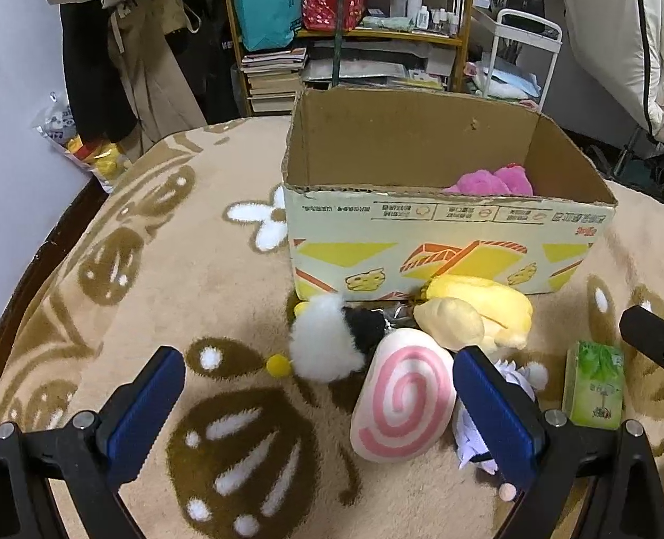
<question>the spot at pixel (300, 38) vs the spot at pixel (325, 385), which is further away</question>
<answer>The spot at pixel (300, 38).</answer>
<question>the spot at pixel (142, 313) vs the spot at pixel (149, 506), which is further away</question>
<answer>The spot at pixel (142, 313).</answer>
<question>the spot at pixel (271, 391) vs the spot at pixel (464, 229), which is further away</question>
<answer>The spot at pixel (271, 391).</answer>
